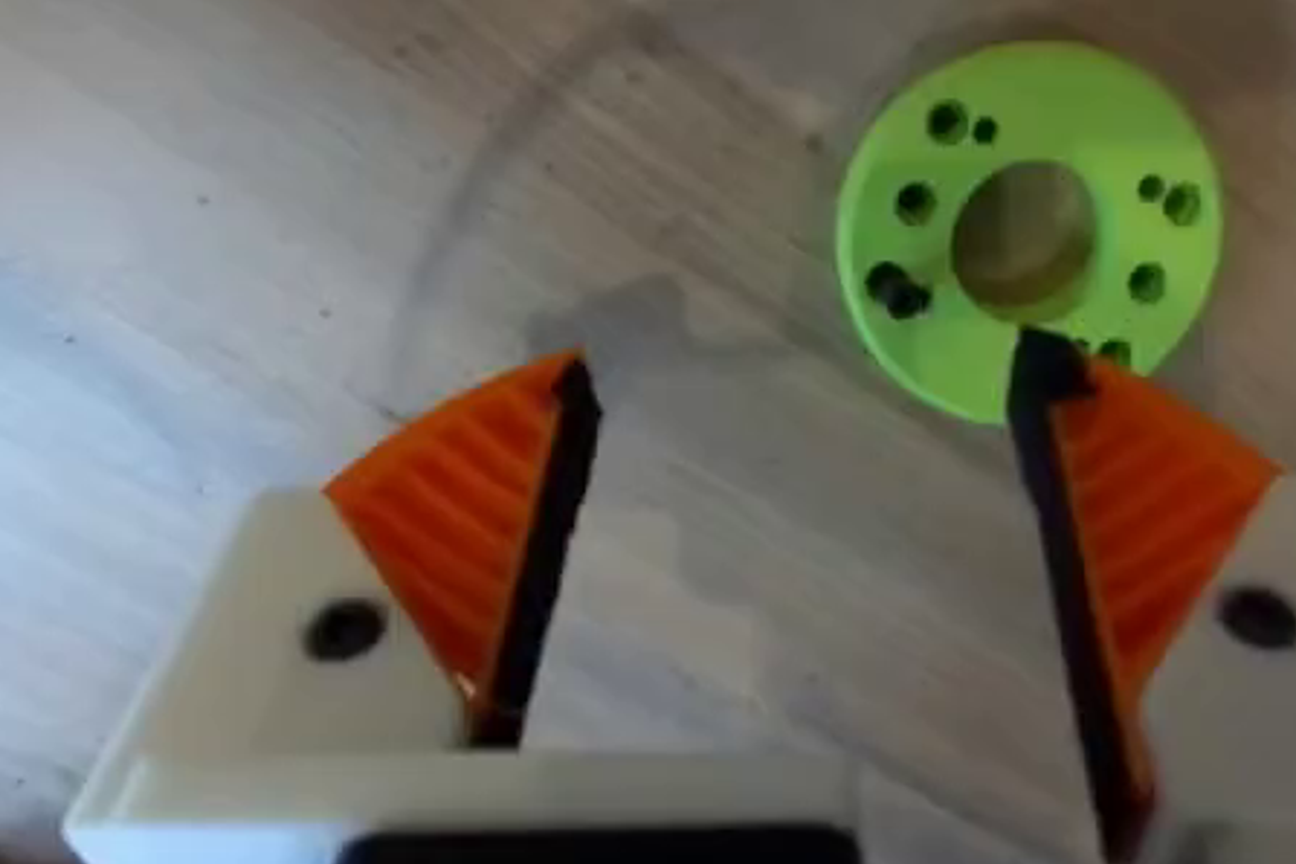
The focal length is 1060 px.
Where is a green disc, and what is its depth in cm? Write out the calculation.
Pixel: (1033, 102)
Edge pixels: (841, 288), (1211, 160)
Span in the image = √((1211 - 841)² + (288 - 160)²) = 392 px
Real span ≈ 9.0 cm
Depth = focal length · real span / span in the image = 1060 · 9.0 / 392 = 24.3 cm
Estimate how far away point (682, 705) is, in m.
0.296
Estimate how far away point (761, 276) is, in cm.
26.7
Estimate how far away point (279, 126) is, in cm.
25.7
